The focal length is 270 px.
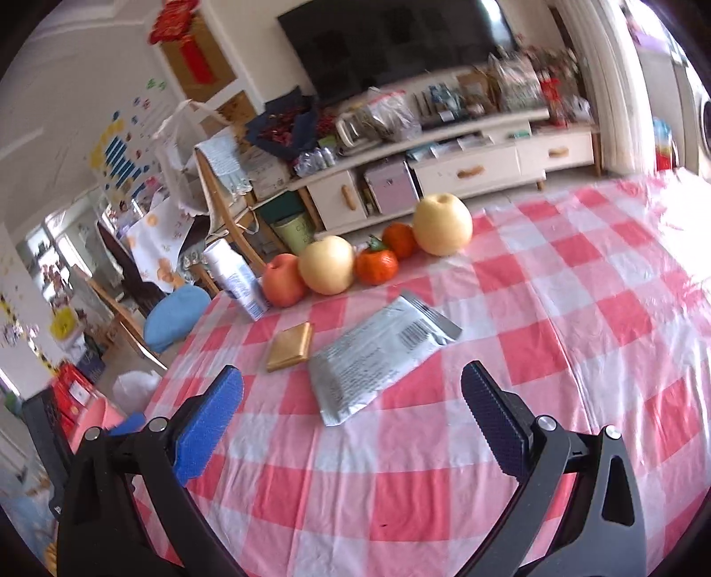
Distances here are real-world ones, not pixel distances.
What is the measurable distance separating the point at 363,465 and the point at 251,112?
70.60 inches

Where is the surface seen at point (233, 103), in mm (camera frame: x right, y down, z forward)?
(-739, -1169, 1291)

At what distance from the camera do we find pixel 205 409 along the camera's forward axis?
0.254 ft

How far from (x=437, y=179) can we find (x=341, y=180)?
47.7 cm

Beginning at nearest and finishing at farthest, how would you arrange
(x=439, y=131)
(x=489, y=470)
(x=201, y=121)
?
(x=489, y=470) → (x=439, y=131) → (x=201, y=121)

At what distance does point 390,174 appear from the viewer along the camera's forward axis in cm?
120.7

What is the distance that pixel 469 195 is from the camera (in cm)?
123.5

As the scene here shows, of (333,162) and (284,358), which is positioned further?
(333,162)

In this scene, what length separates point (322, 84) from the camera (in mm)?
1173

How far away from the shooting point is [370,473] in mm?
173

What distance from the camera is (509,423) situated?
6.6cm

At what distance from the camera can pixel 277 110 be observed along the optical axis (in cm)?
125.7

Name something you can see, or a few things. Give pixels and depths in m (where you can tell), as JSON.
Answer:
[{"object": "grey foil packet", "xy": [378, 355], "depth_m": 0.234}, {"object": "pink bin", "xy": [96, 422]}, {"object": "small gold packet", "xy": [290, 347], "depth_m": 0.306}, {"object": "milk carton", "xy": [238, 280], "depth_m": 0.377}, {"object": "red-checked tablecloth", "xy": [578, 320], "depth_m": 0.182}]

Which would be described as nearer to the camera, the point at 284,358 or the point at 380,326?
the point at 380,326

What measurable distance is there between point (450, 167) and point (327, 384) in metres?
1.241

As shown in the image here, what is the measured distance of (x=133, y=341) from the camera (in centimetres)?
161.0

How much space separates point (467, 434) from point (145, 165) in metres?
2.579

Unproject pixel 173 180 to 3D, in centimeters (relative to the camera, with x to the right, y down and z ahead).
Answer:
(-91.3, -56.1, 110.4)
